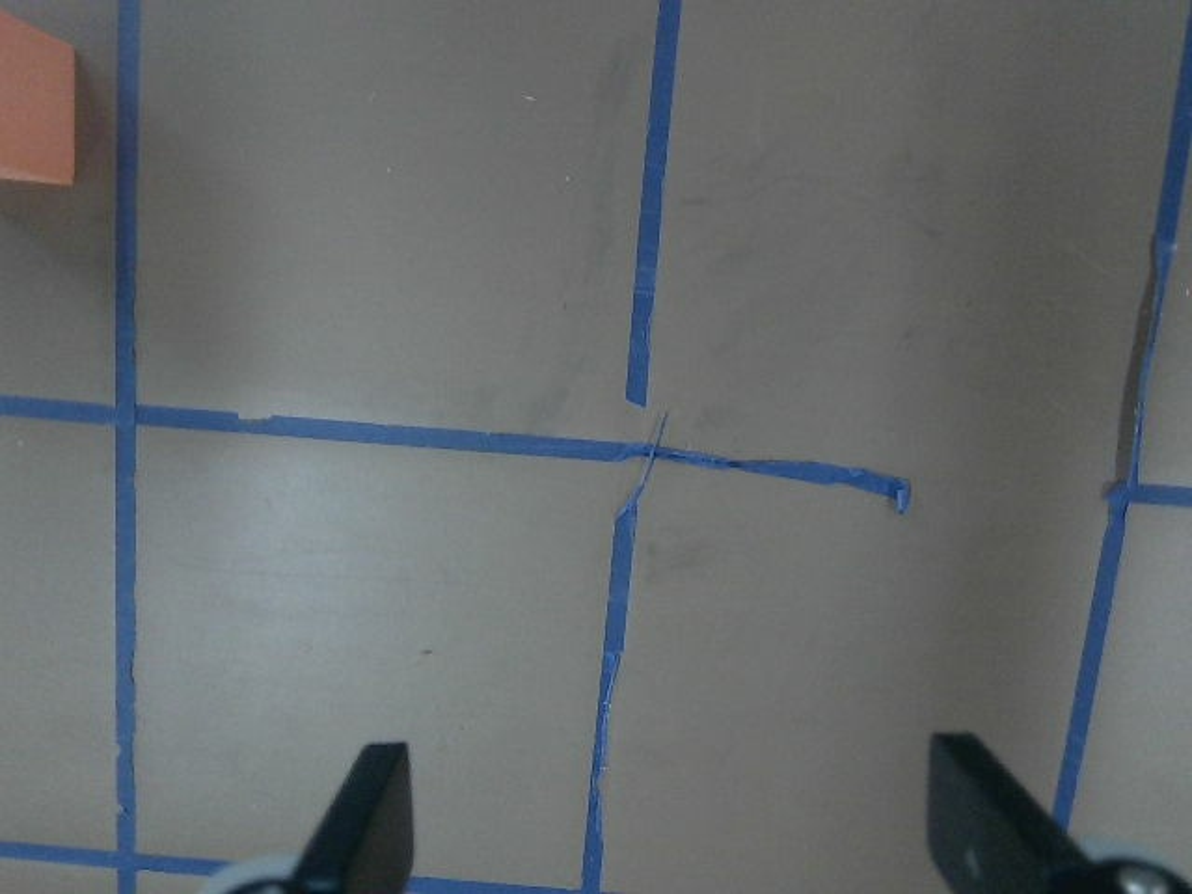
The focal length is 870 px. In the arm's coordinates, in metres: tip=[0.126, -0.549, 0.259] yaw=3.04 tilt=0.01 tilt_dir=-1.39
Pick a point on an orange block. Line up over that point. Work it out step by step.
Orange block: pixel (34, 60)
Spot straight below the gripper: (631, 518)
Error right in the picture ≈ -0.253 m
Error up in the picture ≈ 0.210 m
Picture right, in the arm's axes = (cos(yaw), sin(yaw)) = (cos(3.04), sin(3.04)) = (-0.995, 0.101)
Picture up, in the arm's axes = (-sin(yaw), cos(yaw)) = (-0.101, -0.995)
Move = error right × picture right + error up × picture up = -0.253 × (-0.995, 0.101) + 0.210 × (-0.101, -0.995) = (0.231, -0.235) m
Goal = tip + move = (0.126, -0.549) + (0.231, -0.235) = (0.357, -0.784) m
Distance to move = √(0.231² + (-0.235)²) = 0.330 m
Lined up before moving (within 0.02 m)? 0.330 ≥ 0.02, so no
